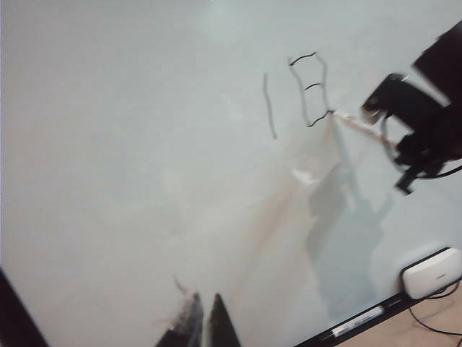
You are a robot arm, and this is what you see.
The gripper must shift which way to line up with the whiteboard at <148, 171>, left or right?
Left, as far as I can tell.
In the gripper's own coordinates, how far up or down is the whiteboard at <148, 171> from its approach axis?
You'd move 149 millimeters down.
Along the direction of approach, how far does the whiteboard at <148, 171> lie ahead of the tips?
355 millimeters along the approach axis.
